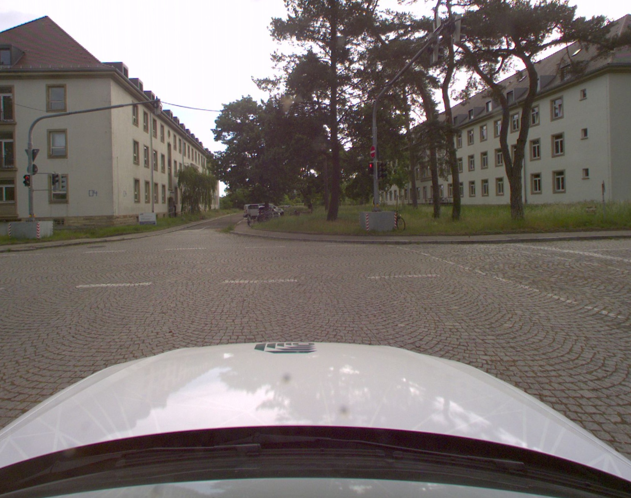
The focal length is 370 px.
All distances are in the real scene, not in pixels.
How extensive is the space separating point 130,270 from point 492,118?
48525 mm

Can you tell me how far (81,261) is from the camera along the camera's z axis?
10.4m

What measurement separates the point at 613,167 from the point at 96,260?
3796 centimetres

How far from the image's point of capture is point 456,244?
13.9m

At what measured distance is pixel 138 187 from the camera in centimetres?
3206

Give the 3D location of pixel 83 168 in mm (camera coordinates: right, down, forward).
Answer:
(-17775, -5954, 25861)

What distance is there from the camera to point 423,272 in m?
8.31

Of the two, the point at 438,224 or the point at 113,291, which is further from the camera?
the point at 438,224

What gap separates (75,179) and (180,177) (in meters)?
19.0

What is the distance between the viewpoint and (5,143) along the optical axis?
26939 millimetres

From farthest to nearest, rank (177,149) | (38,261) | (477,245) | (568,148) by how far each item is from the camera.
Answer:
1. (177,149)
2. (568,148)
3. (477,245)
4. (38,261)

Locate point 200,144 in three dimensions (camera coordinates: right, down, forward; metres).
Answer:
(-22.95, -20.36, 68.91)

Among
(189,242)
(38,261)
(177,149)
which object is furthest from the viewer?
(177,149)

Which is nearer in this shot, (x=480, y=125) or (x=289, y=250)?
(x=289, y=250)

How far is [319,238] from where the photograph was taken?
16641mm

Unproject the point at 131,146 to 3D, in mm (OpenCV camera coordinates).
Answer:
(-16287, -8839, 30066)

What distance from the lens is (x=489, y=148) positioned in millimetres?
47190

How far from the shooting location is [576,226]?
690 inches

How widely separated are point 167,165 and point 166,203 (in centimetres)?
461

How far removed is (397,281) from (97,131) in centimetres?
2747

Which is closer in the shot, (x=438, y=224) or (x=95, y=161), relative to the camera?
(x=438, y=224)

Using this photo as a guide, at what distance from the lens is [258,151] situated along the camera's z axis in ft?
110

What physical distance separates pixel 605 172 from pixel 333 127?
25377mm
